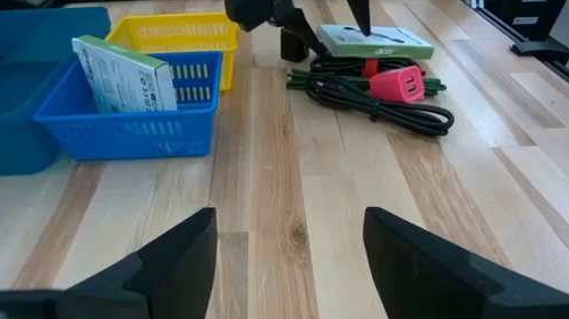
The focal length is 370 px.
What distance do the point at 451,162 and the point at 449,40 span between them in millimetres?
278

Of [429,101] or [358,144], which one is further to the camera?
[429,101]

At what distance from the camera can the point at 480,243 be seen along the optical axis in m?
0.27

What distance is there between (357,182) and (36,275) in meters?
0.25

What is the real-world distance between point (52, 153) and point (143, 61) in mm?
128

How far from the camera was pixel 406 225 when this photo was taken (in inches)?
3.64

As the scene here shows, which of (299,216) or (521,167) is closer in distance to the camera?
(299,216)

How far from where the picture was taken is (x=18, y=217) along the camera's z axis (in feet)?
0.92

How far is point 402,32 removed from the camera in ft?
1.51

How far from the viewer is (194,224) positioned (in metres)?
0.09

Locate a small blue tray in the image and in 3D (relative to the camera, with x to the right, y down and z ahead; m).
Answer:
(133, 118), at (-0.124, -0.034, 0.292)

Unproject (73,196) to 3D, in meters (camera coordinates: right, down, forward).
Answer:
(-0.179, 0.031, 0.299)

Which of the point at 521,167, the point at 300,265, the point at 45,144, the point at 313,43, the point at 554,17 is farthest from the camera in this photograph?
the point at 554,17

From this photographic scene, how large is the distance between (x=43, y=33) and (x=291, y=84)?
339mm

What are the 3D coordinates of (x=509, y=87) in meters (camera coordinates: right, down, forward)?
(0.259, -0.083, 0.439)

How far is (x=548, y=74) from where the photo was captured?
0.46m

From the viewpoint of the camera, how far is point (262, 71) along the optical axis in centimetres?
46.5

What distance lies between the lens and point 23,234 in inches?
10.57
